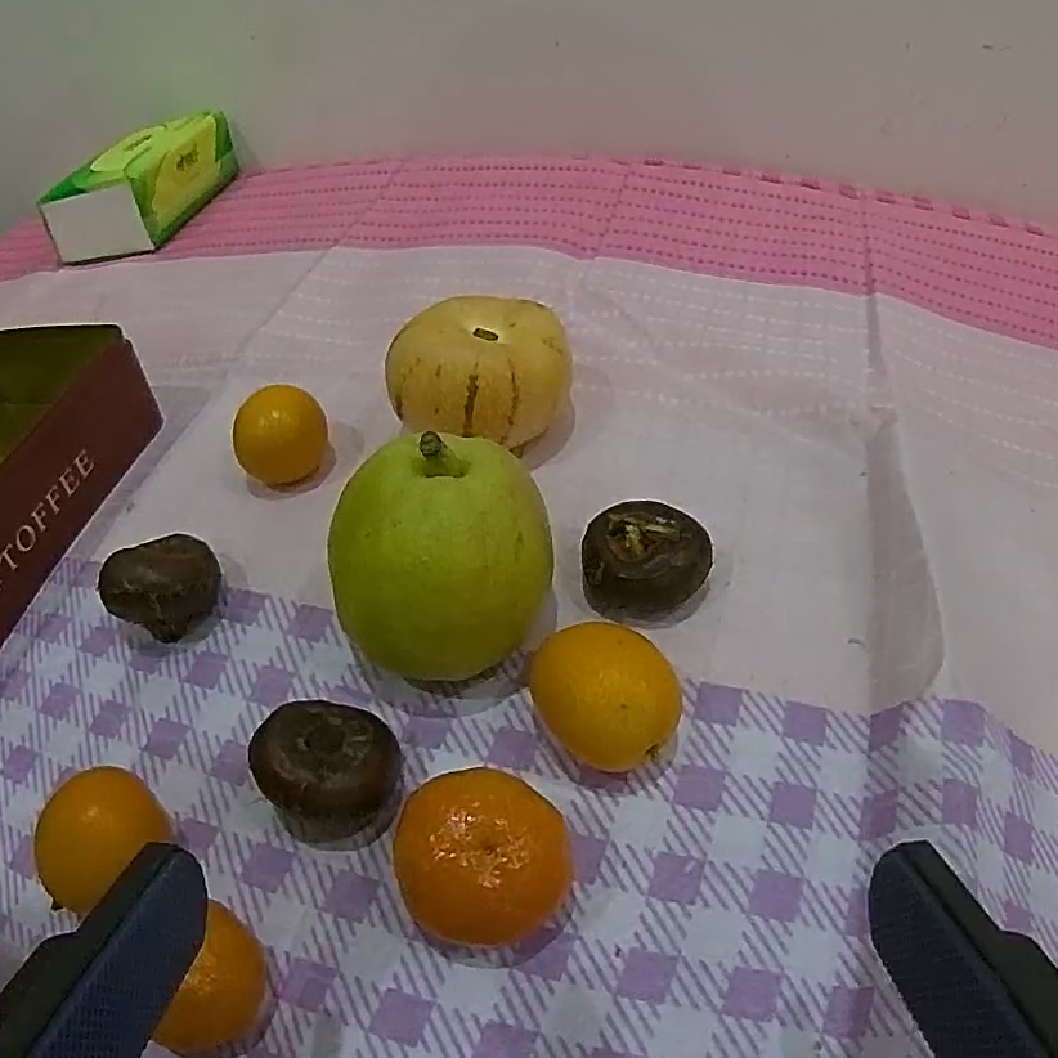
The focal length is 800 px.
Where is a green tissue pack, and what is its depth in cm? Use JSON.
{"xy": [125, 202], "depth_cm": 42.3}
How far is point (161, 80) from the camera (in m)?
0.466
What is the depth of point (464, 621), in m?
0.195
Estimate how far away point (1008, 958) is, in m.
0.072
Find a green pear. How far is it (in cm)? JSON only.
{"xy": [439, 533], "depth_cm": 18.7}
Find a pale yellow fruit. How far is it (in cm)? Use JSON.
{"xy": [475, 364], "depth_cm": 24.9}
